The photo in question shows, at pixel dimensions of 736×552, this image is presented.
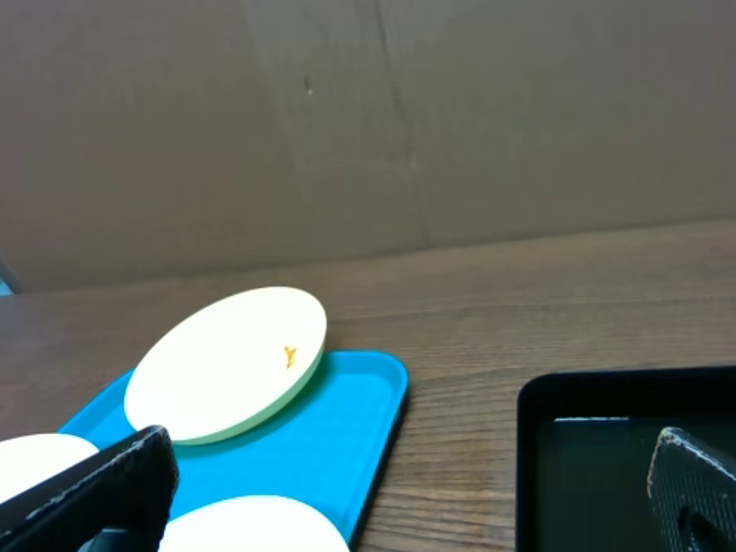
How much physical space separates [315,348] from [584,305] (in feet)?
0.82

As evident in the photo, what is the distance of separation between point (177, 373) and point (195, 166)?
1.042 feet

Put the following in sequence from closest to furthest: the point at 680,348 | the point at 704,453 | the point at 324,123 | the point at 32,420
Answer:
the point at 704,453 → the point at 680,348 → the point at 32,420 → the point at 324,123

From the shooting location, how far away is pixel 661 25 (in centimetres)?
46.0

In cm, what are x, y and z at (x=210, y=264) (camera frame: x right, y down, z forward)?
(-23.2, -1.7, 76.5)

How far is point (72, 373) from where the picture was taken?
1.913ft

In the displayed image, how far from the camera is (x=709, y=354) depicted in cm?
34.6

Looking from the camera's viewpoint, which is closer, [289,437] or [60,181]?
[289,437]

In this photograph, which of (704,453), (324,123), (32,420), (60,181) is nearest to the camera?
(704,453)

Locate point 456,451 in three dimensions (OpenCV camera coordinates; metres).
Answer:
(0.060, 0.119, 0.332)

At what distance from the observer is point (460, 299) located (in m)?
0.51

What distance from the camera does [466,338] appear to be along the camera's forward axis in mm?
449

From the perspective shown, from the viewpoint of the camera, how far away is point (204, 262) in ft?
2.52

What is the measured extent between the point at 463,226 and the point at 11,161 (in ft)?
2.19

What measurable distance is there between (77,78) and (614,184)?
2.239 feet

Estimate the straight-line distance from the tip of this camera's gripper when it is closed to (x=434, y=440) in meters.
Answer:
0.27

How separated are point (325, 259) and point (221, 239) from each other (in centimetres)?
15.7

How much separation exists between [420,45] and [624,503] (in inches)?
18.55

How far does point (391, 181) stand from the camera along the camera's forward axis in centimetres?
61.9

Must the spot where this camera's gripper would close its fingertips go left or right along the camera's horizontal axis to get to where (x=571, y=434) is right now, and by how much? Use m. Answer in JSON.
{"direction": "right", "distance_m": 0.122}

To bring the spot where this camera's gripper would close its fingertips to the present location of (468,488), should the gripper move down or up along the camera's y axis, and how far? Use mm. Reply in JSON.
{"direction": "down", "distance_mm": 97}

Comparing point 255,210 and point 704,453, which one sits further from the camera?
point 255,210

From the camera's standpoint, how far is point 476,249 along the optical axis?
61.3 cm

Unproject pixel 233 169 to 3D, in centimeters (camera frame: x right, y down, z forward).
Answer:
(-17.5, -14.0, 67.2)

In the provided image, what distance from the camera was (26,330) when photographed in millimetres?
749

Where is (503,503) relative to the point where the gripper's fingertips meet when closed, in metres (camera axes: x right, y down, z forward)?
(0.072, 0.100, 0.192)

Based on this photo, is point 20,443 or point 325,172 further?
point 325,172
